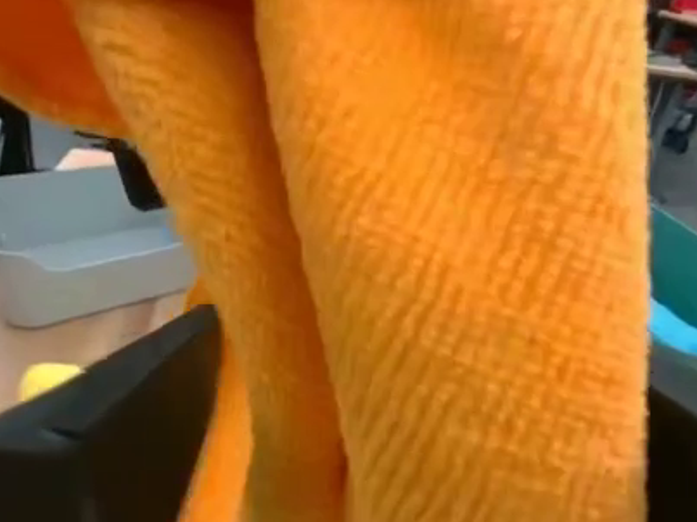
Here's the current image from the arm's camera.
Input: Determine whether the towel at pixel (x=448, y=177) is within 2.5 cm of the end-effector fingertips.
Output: no
